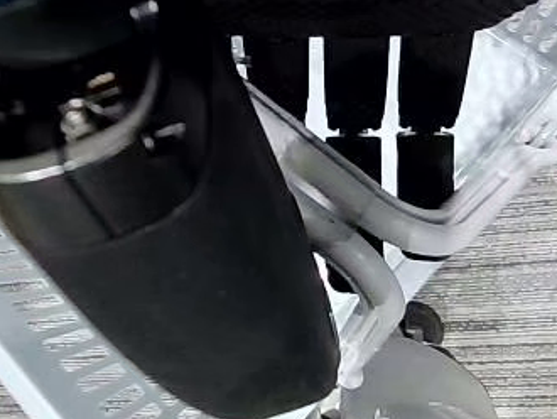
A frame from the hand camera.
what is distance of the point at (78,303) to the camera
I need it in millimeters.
69
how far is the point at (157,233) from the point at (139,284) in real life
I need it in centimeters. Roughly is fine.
1
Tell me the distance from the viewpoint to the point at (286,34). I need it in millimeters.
75
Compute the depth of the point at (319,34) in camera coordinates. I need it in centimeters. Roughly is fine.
8
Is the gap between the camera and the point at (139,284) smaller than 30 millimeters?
nope
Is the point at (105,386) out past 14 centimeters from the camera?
yep
